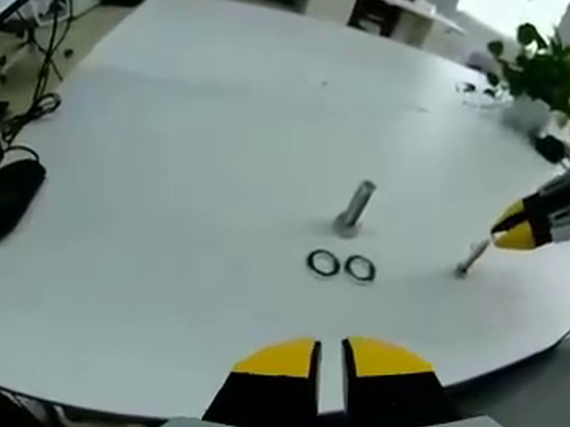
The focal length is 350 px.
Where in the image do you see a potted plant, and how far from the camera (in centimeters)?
(551, 80), 71.1 centimeters

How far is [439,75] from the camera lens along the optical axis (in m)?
1.009

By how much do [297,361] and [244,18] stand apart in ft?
3.336

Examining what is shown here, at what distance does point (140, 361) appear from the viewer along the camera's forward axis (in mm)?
241

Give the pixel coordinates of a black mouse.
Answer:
[8,200]

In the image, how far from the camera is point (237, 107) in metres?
0.524

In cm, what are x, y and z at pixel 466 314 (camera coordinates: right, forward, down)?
(20.3, 34.1, 11.9)

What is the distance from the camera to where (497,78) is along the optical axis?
821mm

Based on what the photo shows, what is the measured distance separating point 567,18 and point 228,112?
3210 millimetres

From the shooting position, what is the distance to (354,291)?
1.103ft

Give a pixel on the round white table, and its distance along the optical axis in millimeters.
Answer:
[190, 116], 480 millimeters

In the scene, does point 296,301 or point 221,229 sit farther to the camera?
point 221,229

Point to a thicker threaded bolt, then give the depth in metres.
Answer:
(354,210), 0.371 metres

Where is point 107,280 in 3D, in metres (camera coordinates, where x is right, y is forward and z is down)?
(-0.162, 0.280, 0.062)

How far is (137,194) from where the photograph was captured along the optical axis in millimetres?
356

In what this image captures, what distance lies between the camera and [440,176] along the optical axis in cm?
53.1

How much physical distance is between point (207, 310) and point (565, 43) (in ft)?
10.793

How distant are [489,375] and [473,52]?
12.861ft

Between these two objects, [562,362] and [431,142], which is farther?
[431,142]

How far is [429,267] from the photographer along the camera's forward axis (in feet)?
1.249
